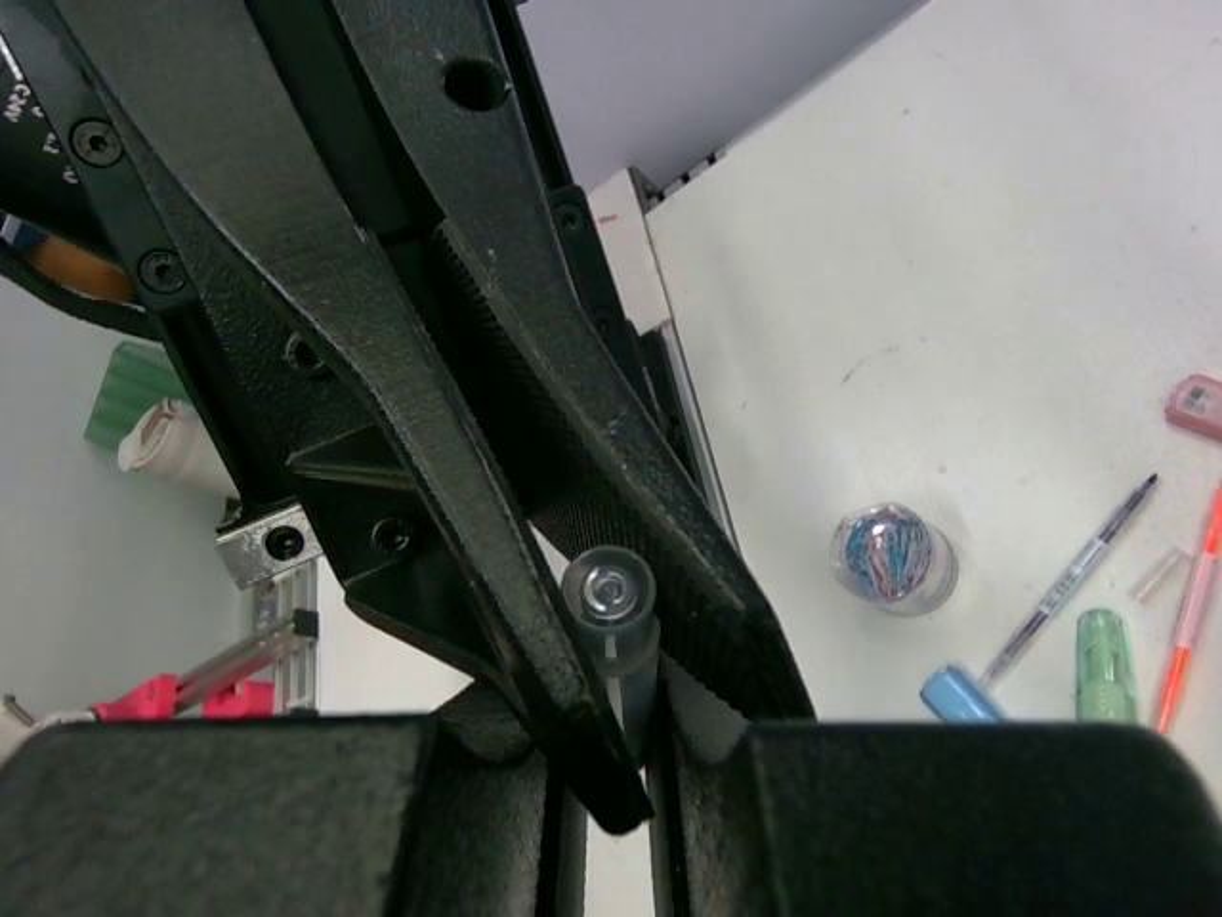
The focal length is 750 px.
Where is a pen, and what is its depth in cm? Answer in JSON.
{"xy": [1089, 558], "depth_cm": 39.4}
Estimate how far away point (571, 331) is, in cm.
7.7
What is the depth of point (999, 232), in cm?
48.5
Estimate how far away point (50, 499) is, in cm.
197.1
